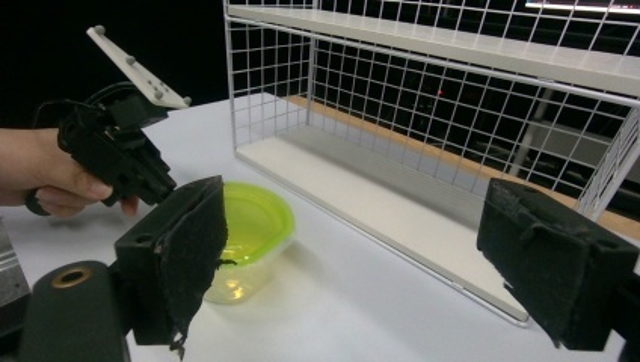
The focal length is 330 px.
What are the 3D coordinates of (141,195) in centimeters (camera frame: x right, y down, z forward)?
(-15.2, 1.3, 27.9)

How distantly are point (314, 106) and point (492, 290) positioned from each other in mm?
519

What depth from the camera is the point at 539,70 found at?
20.4 cm

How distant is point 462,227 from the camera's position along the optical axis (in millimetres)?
358

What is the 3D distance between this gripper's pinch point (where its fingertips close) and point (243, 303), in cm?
19.6

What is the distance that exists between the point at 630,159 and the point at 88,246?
16.49 inches

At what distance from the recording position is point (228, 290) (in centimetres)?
26.6

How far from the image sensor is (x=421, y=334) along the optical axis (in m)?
0.258

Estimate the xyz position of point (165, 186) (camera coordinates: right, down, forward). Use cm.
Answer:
(-14.0, 0.5, 29.8)

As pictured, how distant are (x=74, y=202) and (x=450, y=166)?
0.474m

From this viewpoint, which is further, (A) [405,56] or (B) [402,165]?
(B) [402,165]

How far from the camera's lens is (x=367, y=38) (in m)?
0.275

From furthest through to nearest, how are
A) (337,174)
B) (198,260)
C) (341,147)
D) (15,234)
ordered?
(341,147) → (337,174) → (15,234) → (198,260)

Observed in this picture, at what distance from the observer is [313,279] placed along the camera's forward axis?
0.297m

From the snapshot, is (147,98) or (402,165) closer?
(147,98)

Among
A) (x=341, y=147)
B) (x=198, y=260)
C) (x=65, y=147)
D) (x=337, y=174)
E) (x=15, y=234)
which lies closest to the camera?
(x=198, y=260)

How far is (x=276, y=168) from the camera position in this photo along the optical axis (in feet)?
1.438

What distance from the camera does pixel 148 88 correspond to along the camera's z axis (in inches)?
10.63

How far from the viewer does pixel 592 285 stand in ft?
0.201

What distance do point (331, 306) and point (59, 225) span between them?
0.285 meters

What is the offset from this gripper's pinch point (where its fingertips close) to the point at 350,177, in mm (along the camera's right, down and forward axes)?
(32, -11, 319)

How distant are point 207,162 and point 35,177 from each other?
0.211m

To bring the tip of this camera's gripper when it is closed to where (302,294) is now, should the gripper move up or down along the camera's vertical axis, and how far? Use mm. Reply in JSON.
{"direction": "down", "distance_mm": 92}

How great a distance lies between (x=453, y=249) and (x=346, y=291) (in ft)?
0.392

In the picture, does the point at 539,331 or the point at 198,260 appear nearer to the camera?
the point at 198,260

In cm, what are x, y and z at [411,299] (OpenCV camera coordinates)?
(8.1, 10.4, 28.7)

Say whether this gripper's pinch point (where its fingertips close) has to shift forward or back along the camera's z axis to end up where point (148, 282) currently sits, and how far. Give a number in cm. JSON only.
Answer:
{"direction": "back", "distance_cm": 5.0}
